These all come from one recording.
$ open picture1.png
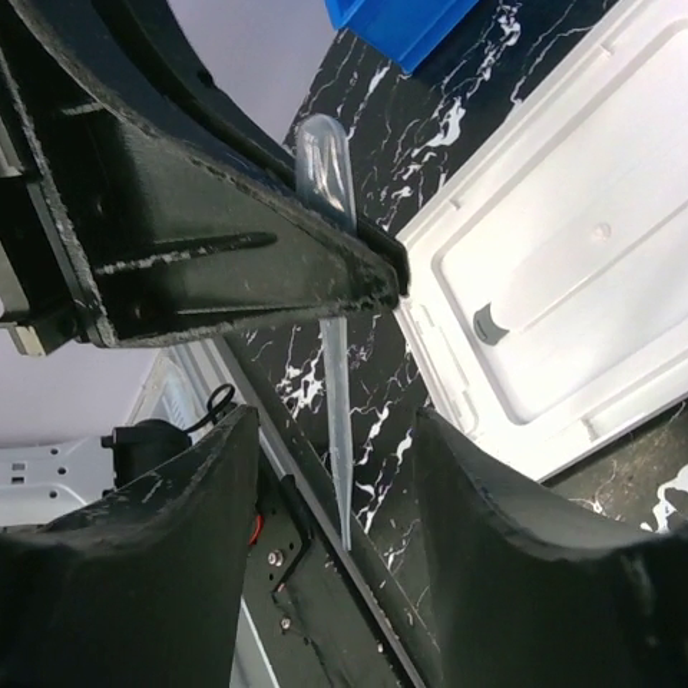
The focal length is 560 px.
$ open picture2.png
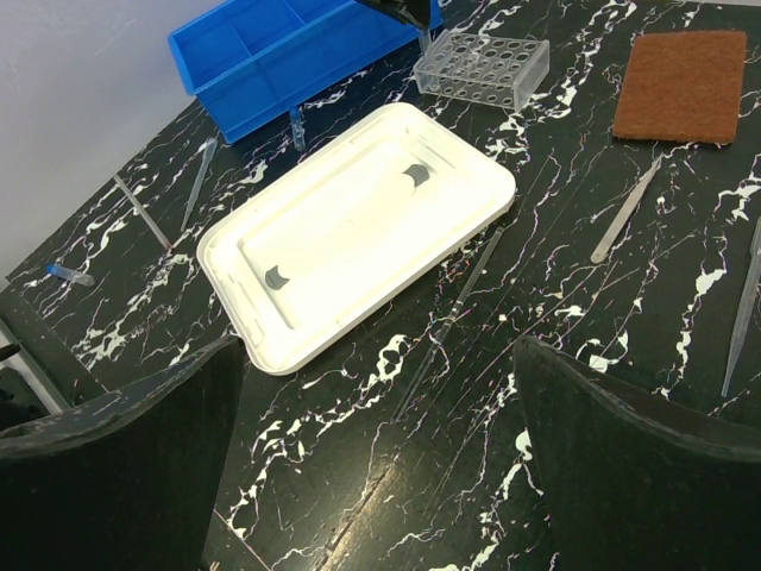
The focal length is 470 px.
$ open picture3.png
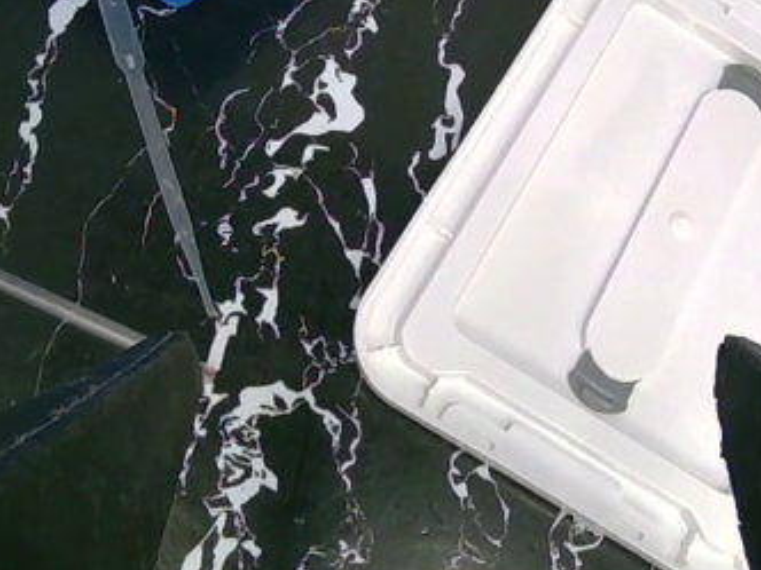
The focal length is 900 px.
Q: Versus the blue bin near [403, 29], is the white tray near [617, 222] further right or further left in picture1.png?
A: Right
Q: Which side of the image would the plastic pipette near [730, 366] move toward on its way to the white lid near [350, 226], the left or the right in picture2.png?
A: Left
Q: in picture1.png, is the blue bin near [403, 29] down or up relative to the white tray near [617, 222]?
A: Up
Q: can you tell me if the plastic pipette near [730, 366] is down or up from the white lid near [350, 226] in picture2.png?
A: Down
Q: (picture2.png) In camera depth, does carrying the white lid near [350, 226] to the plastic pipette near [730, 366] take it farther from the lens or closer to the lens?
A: Closer
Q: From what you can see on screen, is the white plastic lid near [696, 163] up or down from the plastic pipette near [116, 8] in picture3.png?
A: Down
